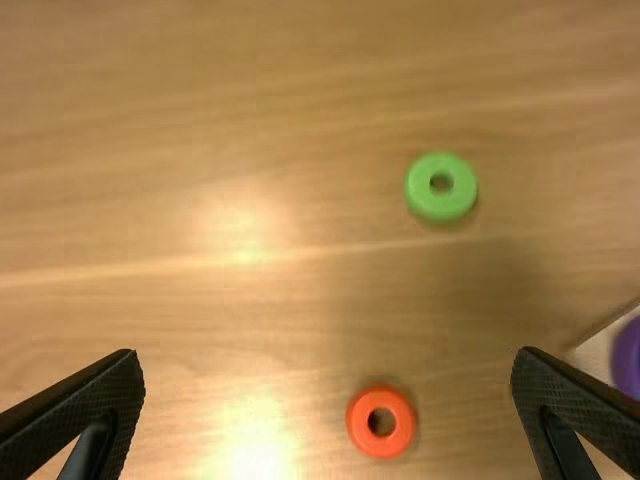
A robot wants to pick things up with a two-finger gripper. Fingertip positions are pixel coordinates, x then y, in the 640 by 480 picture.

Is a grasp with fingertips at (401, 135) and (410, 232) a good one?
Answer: No

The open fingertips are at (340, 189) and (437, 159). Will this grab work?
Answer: No

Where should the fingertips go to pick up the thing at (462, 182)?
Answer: [[393, 173], [484, 214]]

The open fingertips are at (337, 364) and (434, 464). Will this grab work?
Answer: Yes

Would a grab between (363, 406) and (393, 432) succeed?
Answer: No

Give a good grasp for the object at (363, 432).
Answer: [[333, 437], [424, 398]]

